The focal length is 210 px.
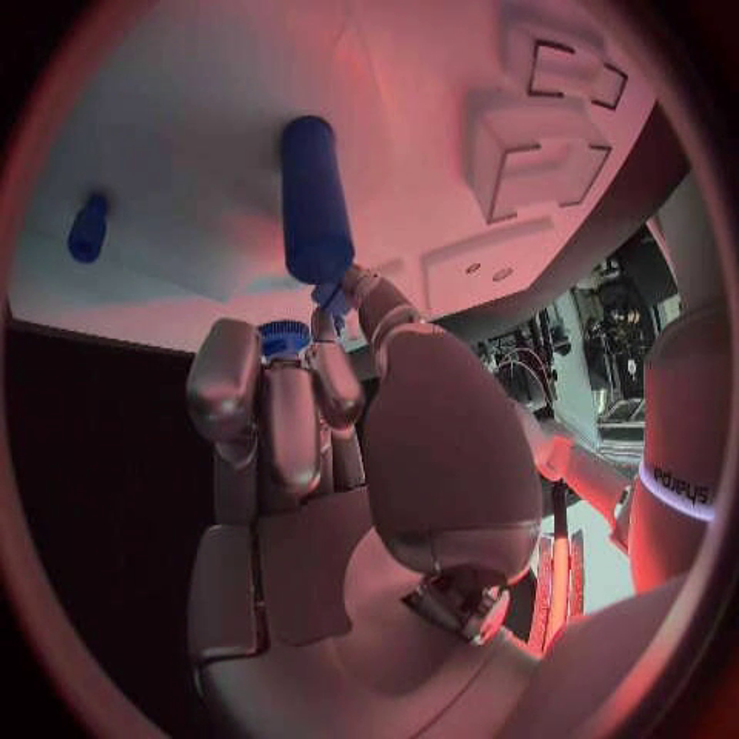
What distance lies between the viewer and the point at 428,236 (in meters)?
0.119

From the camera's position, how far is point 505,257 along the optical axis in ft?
0.480

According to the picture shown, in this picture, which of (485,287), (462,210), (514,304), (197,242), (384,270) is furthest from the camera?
(514,304)

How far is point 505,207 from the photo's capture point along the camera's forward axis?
0.076 meters

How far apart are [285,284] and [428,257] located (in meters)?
0.102

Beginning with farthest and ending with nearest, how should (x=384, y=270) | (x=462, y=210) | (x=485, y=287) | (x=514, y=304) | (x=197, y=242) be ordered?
(x=514, y=304)
(x=485, y=287)
(x=384, y=270)
(x=462, y=210)
(x=197, y=242)

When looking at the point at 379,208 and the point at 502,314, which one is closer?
the point at 379,208

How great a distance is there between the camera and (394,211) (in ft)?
0.315

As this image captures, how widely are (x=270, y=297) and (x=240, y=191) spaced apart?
81 mm

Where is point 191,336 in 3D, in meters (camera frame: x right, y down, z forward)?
(-0.149, -0.022, 0.141)

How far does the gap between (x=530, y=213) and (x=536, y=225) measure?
1.9 centimetres

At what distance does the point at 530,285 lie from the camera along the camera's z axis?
0.247 metres

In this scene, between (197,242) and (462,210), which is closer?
(197,242)

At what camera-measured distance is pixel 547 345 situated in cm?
54.5

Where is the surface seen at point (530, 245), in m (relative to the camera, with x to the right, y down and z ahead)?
(0.144, -0.086, 0.135)

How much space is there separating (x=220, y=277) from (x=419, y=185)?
0.375 ft

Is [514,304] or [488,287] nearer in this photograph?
[488,287]

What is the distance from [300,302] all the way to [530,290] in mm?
345

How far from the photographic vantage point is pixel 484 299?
24.9cm

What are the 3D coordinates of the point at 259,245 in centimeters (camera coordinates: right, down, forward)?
(-5.4, -5.0, 9.0)

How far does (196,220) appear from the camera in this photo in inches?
2.42

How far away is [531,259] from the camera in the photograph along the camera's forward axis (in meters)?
0.164

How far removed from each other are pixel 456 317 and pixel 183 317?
1.129 ft
